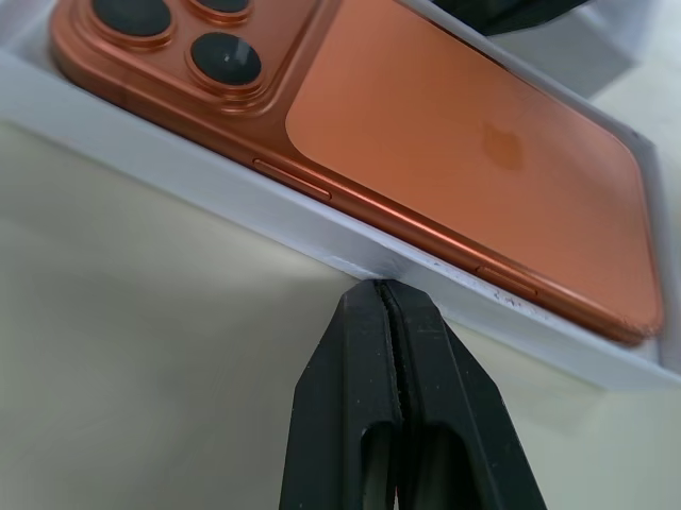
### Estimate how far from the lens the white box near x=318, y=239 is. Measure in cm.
9.2 cm.

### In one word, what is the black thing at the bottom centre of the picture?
Gripper

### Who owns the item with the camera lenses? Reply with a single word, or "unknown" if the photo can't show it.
Unknown

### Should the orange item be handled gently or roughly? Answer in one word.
Gently

